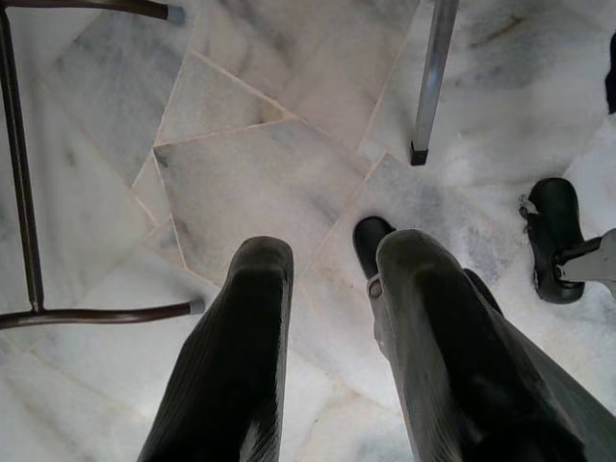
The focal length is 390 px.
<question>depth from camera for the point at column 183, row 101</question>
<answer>62.9 cm</answer>
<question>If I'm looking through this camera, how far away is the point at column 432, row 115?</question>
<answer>51.8 cm</answer>
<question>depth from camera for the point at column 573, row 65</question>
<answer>57.7 cm</answer>
